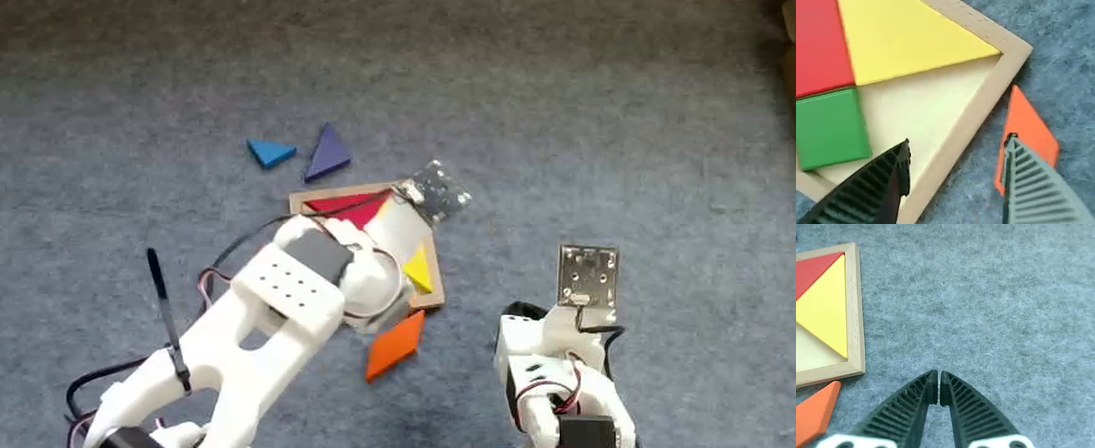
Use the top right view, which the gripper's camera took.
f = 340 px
| real distance the surface at [985, 4] to the tray at [988, 35] (millimeters) | 18 |
| the tray at [988, 35] depth (millimeters) | 154 |
| the surface at [1019, 96] ↔ the surface at [1033, 193] distance (millimeters) | 71 |
| distance camera to the surface at [1078, 159] (millimeters) | 168 |
| the surface at [824, 164] depth estimate (millimeters) | 169 |
| nearer of the surface at [1033, 193] and the surface at [829, 139] | surface at [1033, 193] |
| the surface at [874, 69] distance from lens (millimeters) | 159 |
